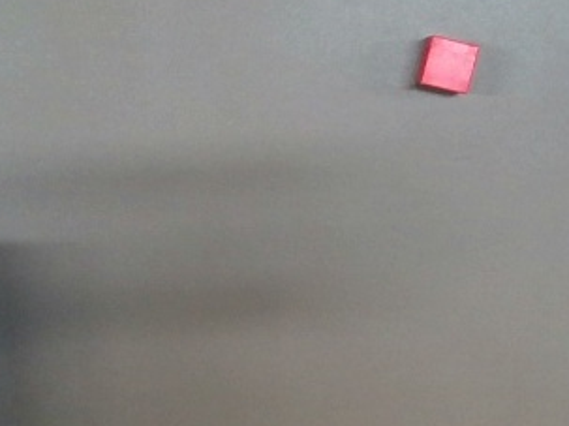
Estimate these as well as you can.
Prompt: Quick check: is the red cube at (449, 62) less than 2.2 cm wide? Format: JSON
Response: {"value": false}

Prompt: In this wrist photo, which way must the red cube at (449, 62) be shifted sideways to sit at the horizontal centre? Format: JSON
Response: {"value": "left"}

